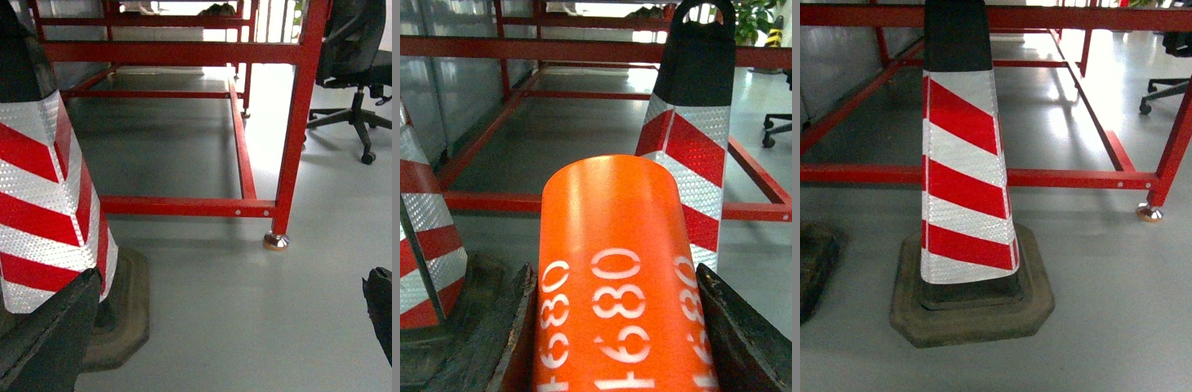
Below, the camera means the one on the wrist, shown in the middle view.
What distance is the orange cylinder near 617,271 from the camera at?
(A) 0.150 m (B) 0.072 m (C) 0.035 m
(B)
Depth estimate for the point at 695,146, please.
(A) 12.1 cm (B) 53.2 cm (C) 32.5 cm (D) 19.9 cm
(B)
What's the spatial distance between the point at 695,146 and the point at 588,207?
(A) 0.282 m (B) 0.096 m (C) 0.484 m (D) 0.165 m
(C)
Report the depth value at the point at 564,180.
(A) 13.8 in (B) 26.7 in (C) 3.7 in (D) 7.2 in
(C)
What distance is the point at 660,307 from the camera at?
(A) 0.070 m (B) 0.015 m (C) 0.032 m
(A)
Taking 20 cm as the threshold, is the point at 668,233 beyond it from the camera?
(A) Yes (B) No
(B)
